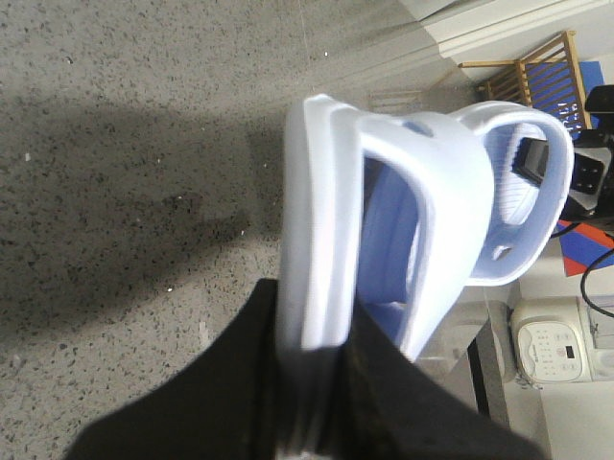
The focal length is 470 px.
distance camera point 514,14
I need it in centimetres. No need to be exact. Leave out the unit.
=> 107
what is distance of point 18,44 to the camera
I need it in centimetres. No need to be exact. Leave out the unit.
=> 23
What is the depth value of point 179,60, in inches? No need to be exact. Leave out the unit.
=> 13
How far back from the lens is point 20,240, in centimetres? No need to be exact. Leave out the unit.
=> 21
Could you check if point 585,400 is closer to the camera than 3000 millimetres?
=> Yes.
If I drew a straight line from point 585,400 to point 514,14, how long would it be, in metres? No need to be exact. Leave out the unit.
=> 1.14
